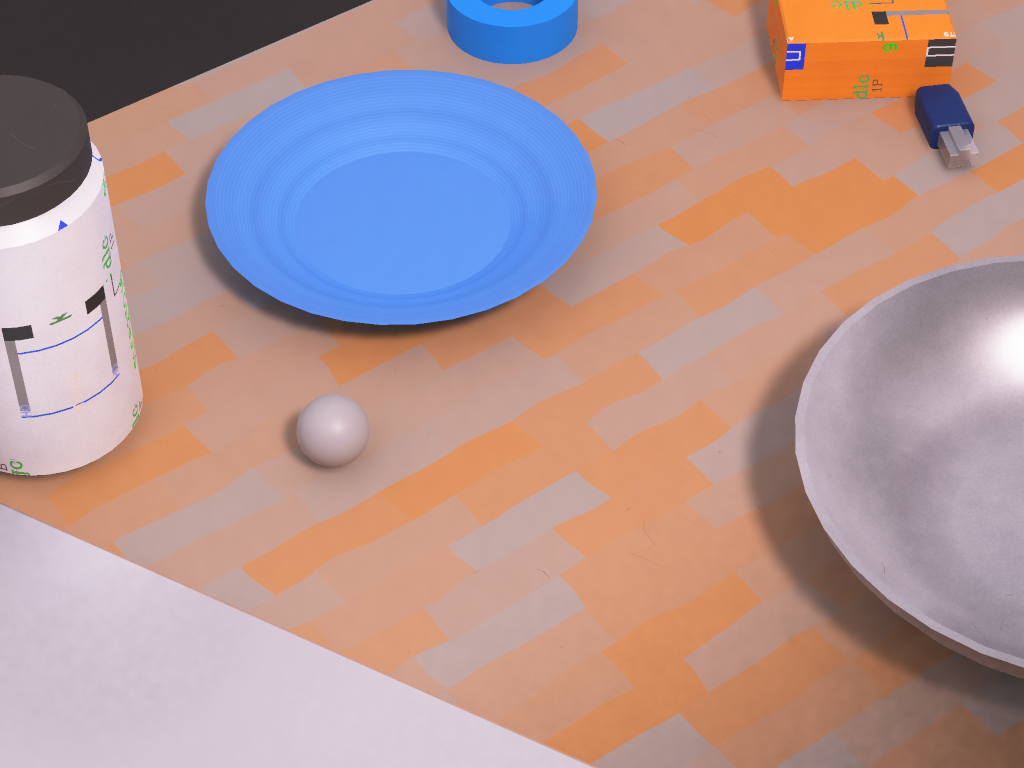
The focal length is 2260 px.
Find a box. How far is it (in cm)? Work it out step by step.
Position in the image: (859, 47)
Edge pixels: (772, 50), (954, 50)
Size in pixels = 954 − 772 = 182 px
Physical size ≈ 7.3 cm
Distance = focal length × physical size ÷ size in pixels = 2260 × 7.3 ÷ 182 = 90.6 cm
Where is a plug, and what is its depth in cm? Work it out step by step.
Position in the image: (946, 124)
Edge pixels: (925, 136), (969, 116)
Size in pixels = √((969 − 925)² + (136 − 116)²) = 48 px
Physical size ≈ 1.9 cm
Distance = focal length × physical size ÷ size in pixels = 2260 × 1.9 ÷ 48 = 89.5 cm
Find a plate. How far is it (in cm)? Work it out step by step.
Position in the image: (401, 197)
Edge pixels: (206, 197), (596, 197)
Size in pixels = 596 − 206 = 390 px
Physical size ≈ 14.7 cm
Distance = focal length × physical size ÷ size in pixels = 2260 × 14.7 ÷ 390 = 85.2 cm
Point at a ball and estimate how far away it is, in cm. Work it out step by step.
Position in the image: (333, 430)
Edge pixels: (296, 430), (369, 430)
Size in pixels = 369 − 296 = 73 px
Physical size ≈ 2.5 cm
Distance = focal length × physical size ÷ size in pixels = 2260 × 2.5 ÷ 73 = 77.4 cm
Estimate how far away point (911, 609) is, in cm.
68.1
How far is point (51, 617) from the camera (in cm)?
72.0
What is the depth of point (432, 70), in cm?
93.7
